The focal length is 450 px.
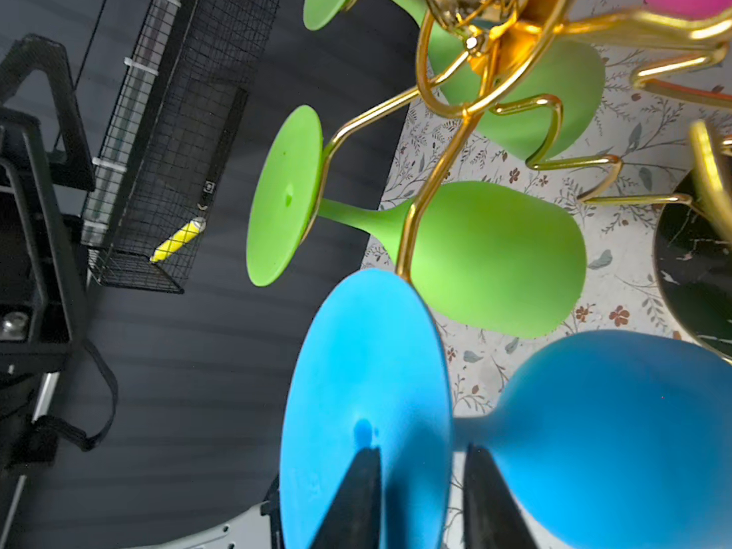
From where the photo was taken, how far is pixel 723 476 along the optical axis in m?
0.139

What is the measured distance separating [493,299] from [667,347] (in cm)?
8.2

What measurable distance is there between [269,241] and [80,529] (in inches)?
28.81

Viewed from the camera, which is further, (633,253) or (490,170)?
(490,170)

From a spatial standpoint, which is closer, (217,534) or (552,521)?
(552,521)

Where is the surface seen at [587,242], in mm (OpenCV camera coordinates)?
(209, -28, 397)

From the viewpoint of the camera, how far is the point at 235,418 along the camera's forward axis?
802mm

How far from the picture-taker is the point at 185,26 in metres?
0.602

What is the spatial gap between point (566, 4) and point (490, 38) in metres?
0.026

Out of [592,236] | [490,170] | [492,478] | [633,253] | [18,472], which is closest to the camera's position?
[492,478]

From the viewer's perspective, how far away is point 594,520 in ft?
0.446

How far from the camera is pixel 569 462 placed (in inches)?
5.29

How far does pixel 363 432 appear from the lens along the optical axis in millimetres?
117

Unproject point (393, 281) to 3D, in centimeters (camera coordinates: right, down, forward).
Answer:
(0.7, 0.1, 10.9)

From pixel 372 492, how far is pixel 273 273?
0.374ft

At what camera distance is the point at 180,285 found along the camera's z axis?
0.571 m

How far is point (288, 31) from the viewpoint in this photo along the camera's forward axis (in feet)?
2.215
